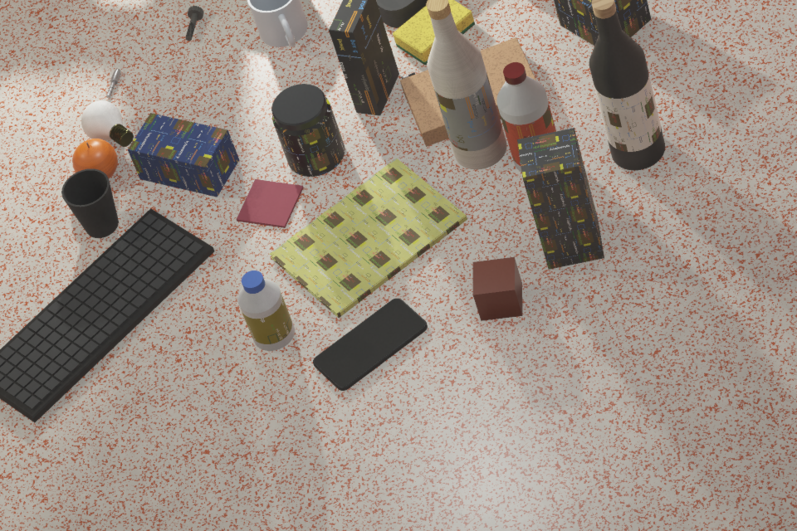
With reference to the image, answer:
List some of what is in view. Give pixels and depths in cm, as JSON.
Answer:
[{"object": "tile", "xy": [270, 203], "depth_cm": 447.1}, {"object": "bottle", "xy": [463, 93], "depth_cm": 431.3}]

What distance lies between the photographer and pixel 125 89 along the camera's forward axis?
15.365ft

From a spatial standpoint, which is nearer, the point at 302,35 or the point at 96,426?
the point at 96,426

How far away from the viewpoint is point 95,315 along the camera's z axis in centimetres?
439.3

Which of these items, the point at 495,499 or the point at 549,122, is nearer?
the point at 495,499

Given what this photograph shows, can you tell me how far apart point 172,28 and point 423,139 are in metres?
0.50

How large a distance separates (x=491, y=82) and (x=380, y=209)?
0.25m

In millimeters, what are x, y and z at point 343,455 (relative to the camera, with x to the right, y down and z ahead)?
(-73, 250, 4168)

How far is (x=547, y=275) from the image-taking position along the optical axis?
14.064 feet

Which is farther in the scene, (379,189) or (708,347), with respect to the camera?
(379,189)

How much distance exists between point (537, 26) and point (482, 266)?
0.49m

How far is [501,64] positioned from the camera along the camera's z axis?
14.793ft

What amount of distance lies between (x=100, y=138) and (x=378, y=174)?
17.07 inches

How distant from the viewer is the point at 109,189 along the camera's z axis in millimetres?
4452

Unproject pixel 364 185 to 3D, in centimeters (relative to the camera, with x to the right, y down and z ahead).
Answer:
(-4.7, -11.3, 444.8)

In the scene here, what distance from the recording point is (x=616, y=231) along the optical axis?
4309 mm

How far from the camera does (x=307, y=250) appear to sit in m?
4.39

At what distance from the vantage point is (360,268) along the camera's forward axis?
435.3 centimetres
